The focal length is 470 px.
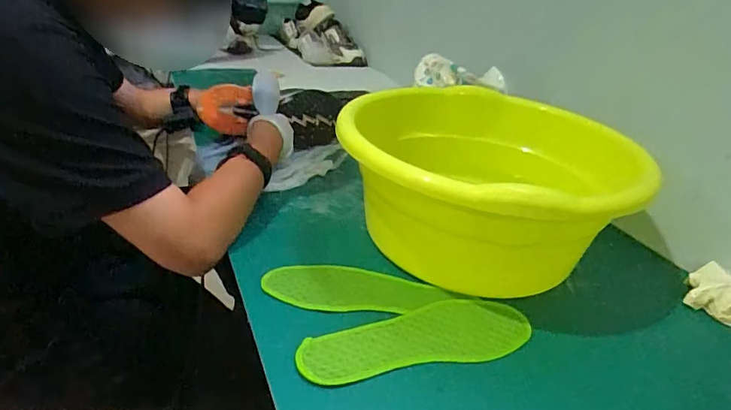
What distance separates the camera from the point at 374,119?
674 mm

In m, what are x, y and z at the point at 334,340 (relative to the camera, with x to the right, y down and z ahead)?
(-0.032, 0.140, 0.489)

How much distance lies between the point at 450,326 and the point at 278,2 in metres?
1.428

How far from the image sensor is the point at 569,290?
0.614 metres

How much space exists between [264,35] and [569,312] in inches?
47.66

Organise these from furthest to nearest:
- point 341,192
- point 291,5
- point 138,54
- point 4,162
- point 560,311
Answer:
point 291,5 > point 138,54 > point 341,192 > point 560,311 > point 4,162

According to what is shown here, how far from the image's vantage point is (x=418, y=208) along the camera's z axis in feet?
1.679

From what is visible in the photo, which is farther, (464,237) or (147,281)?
(147,281)

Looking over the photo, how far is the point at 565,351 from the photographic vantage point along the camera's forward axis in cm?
51.3

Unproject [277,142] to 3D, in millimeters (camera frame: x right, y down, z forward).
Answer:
(-145, -104, 785)

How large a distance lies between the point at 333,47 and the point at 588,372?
118.7 cm

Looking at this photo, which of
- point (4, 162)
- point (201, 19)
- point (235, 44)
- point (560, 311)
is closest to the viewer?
point (4, 162)

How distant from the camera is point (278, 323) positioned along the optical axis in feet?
1.651

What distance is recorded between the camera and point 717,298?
1.893 feet

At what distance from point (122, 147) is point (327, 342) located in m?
0.304

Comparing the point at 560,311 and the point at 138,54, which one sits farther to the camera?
the point at 138,54

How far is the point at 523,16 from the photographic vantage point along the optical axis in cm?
101.2

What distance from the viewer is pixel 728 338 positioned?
56.1 cm

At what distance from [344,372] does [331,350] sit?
2.9 cm

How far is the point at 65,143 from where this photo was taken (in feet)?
1.616

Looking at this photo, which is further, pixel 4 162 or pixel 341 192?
pixel 341 192

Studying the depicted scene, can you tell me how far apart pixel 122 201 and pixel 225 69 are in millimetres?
804

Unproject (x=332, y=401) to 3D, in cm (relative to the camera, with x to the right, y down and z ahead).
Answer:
(-3.0, 17.7, 42.8)
